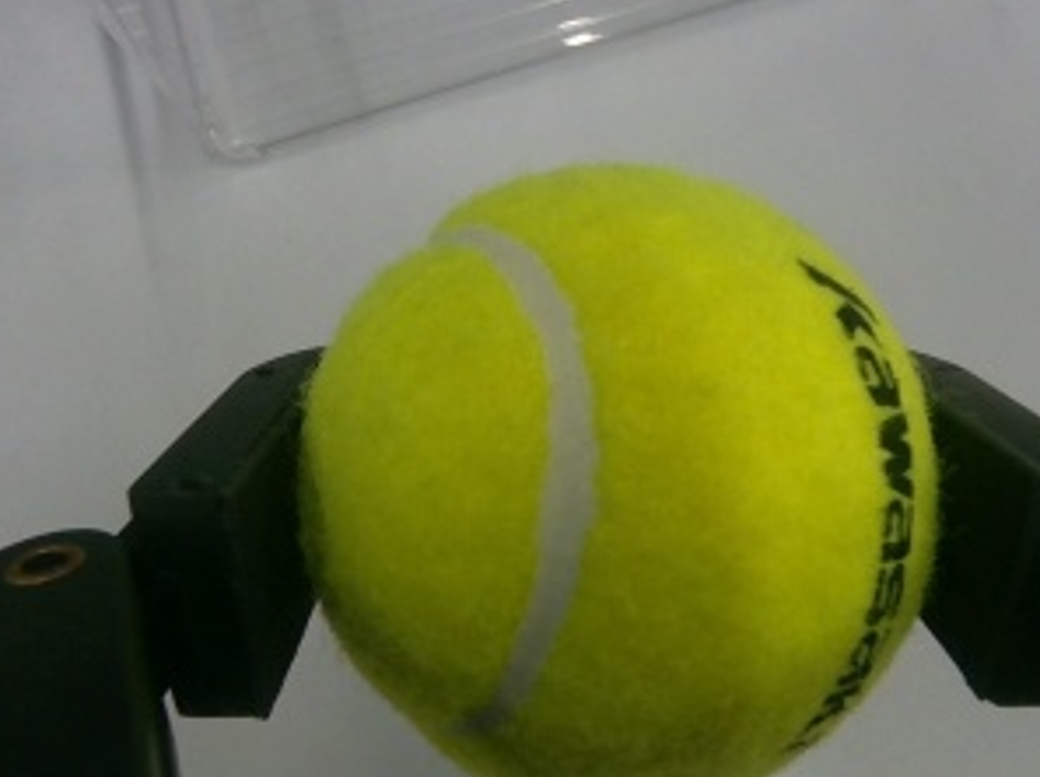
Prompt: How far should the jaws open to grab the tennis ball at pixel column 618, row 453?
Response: Somewhere near 63 millimetres.

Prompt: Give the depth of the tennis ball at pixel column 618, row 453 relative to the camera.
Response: Maybe 64 millimetres.

